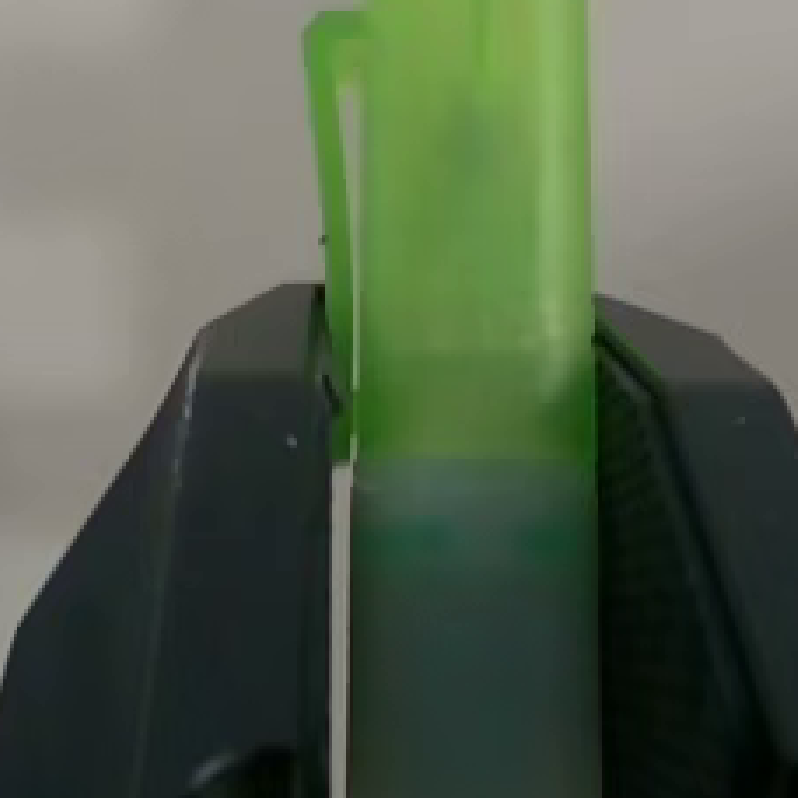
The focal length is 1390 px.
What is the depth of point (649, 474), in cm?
7.6
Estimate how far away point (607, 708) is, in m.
0.083
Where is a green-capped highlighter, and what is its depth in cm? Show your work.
Pixel: (467, 295)
Edge pixels: (355, 510), (593, 503)
Size in pixels = √((593 − 355)² + (510 − 503)²) = 238 px
True size ≈ 1.5 cm
Distance from the camera = focal length × true size / size in pixels = 1390 × 1.5 / 238 = 8.8 cm
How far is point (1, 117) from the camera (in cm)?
21.3
